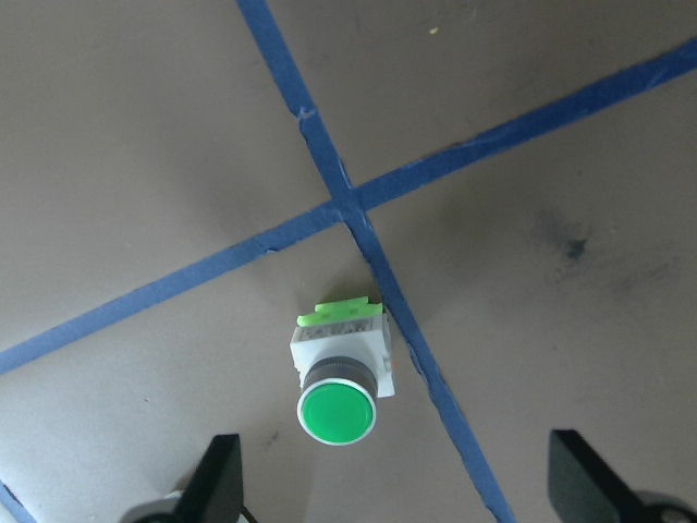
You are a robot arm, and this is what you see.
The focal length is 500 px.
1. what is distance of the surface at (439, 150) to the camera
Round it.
20 centimeters
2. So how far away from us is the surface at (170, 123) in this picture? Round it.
20 centimeters
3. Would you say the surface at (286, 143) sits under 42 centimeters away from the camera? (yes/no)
yes
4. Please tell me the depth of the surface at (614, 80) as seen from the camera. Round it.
19 centimeters
